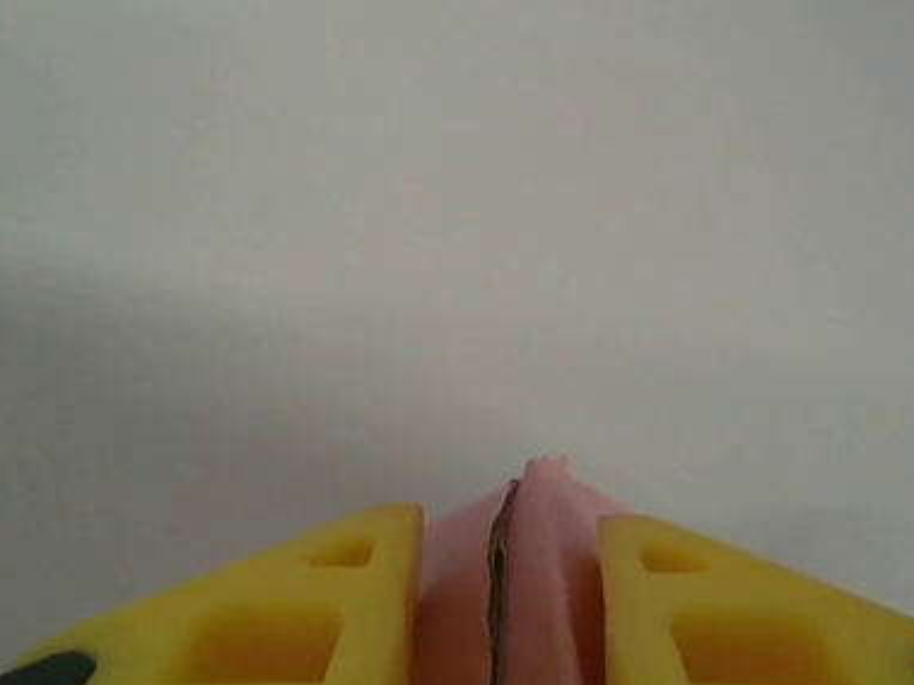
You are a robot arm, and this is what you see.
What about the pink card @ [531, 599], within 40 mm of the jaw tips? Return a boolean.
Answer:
true
